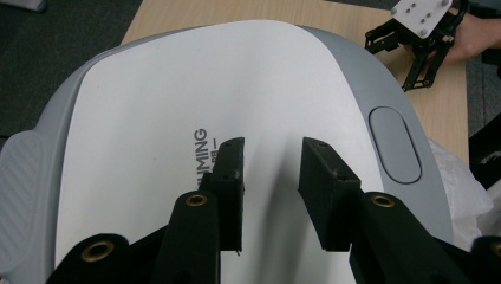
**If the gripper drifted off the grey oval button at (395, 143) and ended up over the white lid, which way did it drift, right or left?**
left

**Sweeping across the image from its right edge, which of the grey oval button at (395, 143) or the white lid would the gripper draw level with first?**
the grey oval button

